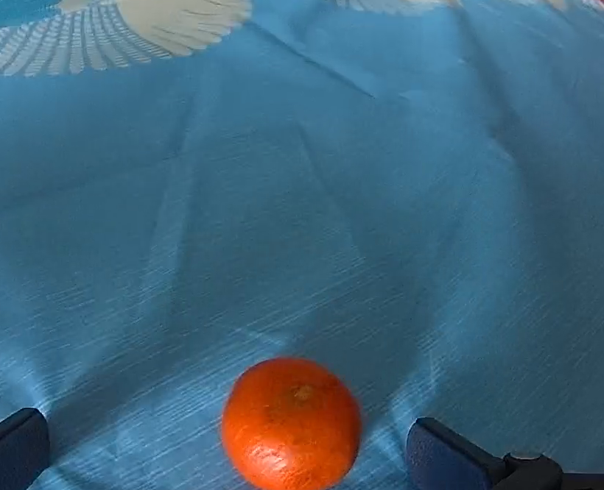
Q: distance from pixel (x=522, y=277) to the dimpled orange tangerine at (x=291, y=436)? Answer in cm.
A: 12.6
Q: distance from pixel (x=443, y=390) to pixel (x=310, y=467)? Answer in cm.
A: 5.8
Q: what depth is the dimpled orange tangerine at (x=291, y=436) at
Answer in cm.
A: 12.1
Q: Measure how far pixel (x=445, y=309) and pixel (x=47, y=420) are from each other. Answer in cm.
A: 13.4
